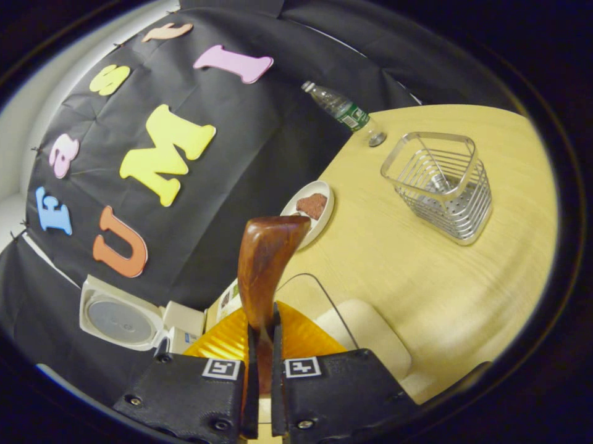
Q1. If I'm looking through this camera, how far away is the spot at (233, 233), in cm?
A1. 70

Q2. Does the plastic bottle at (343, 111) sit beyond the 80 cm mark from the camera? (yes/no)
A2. no

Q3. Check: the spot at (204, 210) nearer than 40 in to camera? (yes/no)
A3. yes

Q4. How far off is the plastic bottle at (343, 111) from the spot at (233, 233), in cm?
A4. 58

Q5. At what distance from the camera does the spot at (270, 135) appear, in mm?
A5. 610

